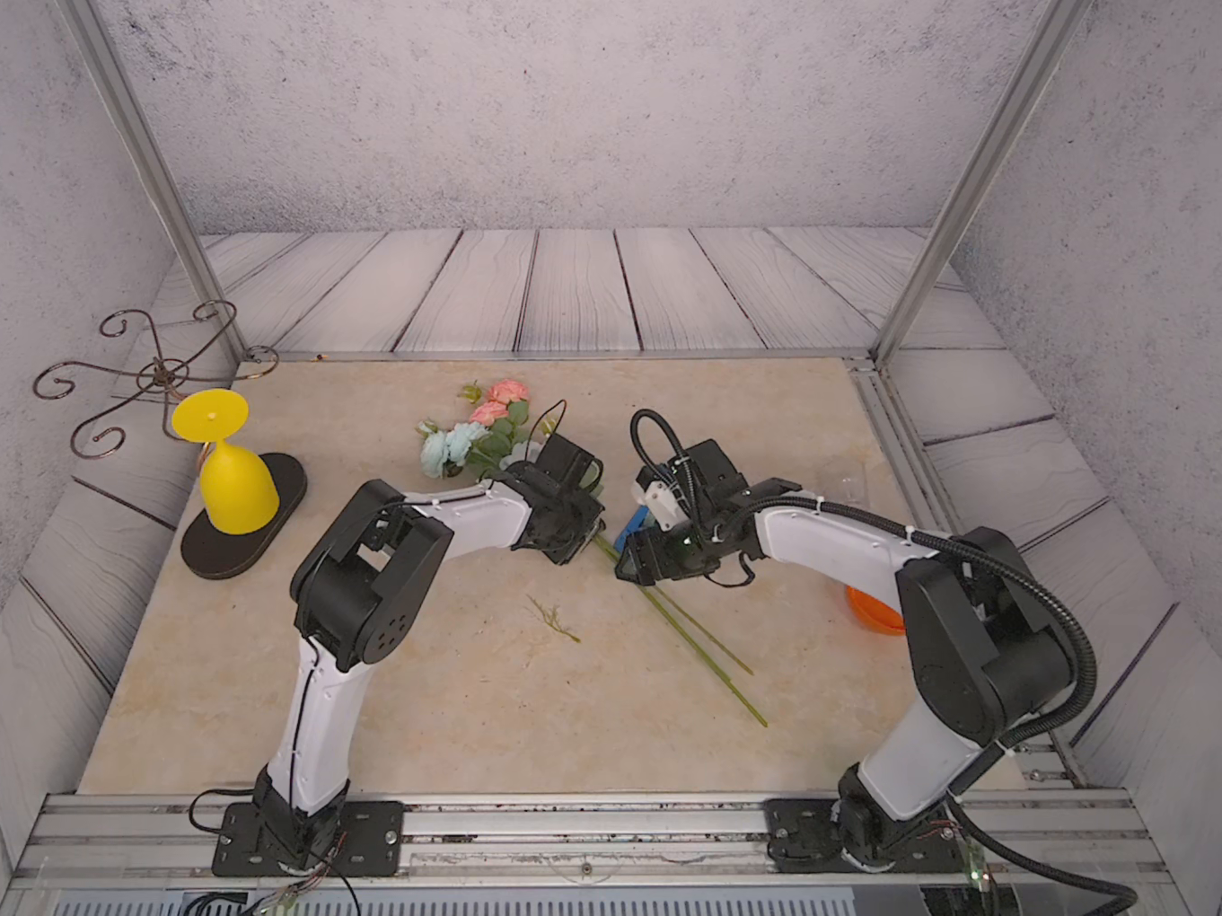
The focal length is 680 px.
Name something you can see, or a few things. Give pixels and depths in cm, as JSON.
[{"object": "wrought iron scroll stand", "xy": [158, 374], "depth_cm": 76.7}, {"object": "yellow plastic goblet", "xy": [234, 487], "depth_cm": 76.8}]
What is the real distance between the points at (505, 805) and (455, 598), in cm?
26.1
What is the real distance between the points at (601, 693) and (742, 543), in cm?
29.9
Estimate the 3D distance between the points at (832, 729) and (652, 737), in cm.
22.2
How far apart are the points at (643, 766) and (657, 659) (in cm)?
12.9
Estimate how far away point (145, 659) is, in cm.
88.5
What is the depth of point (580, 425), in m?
1.140
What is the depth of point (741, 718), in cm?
83.5
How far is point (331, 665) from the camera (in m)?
0.561
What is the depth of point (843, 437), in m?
1.119
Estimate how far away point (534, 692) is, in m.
0.855
